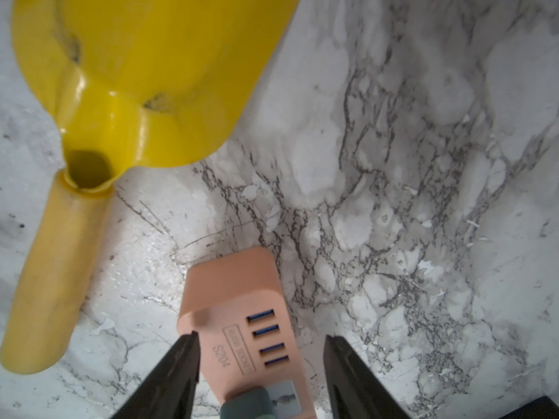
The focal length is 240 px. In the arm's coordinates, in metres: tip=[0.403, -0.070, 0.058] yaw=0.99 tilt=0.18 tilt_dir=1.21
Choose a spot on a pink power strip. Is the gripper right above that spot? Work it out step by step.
Pink power strip: pixel (237, 290)
Going straight down, the gripper lands at: (255, 322)
Gap right in the image: about -0.006 m
Gap up in the image: about 0.015 m
Image right, in the arm's axes = (cos(yaw), sin(yaw)) = (cos(0.99), sin(0.99)) = (0.549, 0.836)
Image up, in the arm's axes = (-sin(yaw), cos(yaw)) = (-0.836, 0.549)
Move = gap right * image right + gap up * image up = -0.006 * (0.549, 0.836) + 0.015 * (-0.836, 0.549) = (-0.016, 0.003) m
Goal = tip + move = (0.403, -0.070) + (-0.016, 0.003) = (0.387, -0.067) m
Distance to move = sqrt((-0.016)^2 + 0.003^2) = 0.016 m
Lined up (within 0.02 m)? 0.016 < 0.02, so yes
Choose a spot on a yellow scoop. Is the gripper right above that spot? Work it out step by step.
Yellow scoop: pixel (139, 72)
Going straight down, the gripper lands at: (255, 322)
Gap right in the image: about -0.032 m
Gap up in the image: about 0.092 m
Image right, in the arm's axes = (cos(yaw), sin(yaw)) = (cos(0.99), sin(0.99)) = (0.549, 0.836)
Image up, in the arm's axes = (-sin(yaw), cos(yaw)) = (-0.836, 0.549)
Move = gap right * image right + gap up * image up = -0.032 * (0.549, 0.836) + 0.092 * (-0.836, 0.549) = (-0.094, 0.024) m
Goal = tip + move = (0.403, -0.070) + (-0.094, 0.024) = (0.309, -0.046) m
Distance to move = sqrt((-0.094)^2 + 0.024^2) = 0.097 m
Lined up (within 0.02 m)? 0.097 >= 0.02, so no
